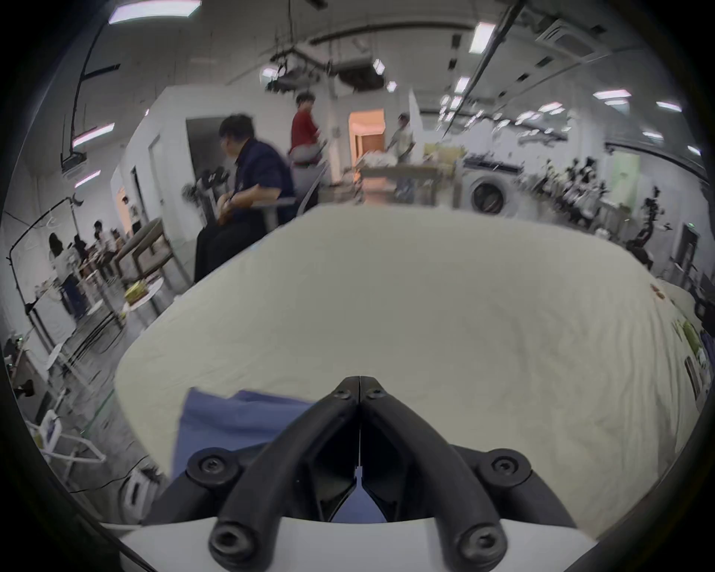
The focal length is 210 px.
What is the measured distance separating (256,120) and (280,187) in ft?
15.94

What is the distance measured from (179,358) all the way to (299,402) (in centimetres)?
24.8

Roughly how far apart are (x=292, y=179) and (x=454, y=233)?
97.4 centimetres

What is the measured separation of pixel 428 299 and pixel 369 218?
0.55 m

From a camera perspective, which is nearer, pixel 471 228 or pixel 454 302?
pixel 454 302

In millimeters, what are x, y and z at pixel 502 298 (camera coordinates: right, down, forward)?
(301, 24, 374)

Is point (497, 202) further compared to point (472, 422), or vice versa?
point (497, 202)

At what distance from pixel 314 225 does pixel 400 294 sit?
0.55m

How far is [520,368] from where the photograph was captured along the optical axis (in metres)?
0.24

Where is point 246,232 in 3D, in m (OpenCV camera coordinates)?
(-0.616, -0.300, 1.041)

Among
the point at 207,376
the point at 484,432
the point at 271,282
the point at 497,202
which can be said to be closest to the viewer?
the point at 484,432

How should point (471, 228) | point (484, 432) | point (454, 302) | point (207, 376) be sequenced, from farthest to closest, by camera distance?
point (471, 228) > point (454, 302) > point (207, 376) > point (484, 432)

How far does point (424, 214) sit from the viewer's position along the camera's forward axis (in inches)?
34.69

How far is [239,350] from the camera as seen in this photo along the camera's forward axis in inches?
11.87

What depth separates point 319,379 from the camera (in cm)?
26.2

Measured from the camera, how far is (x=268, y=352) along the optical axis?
0.30 metres

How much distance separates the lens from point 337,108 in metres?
5.24

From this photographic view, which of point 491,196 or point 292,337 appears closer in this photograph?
point 292,337

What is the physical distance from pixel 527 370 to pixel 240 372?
42.8 centimetres

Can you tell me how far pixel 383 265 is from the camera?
507 millimetres

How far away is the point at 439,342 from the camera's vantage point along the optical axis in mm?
303

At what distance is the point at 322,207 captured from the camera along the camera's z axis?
1069mm

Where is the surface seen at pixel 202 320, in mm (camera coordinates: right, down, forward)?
(-326, 71, 360)
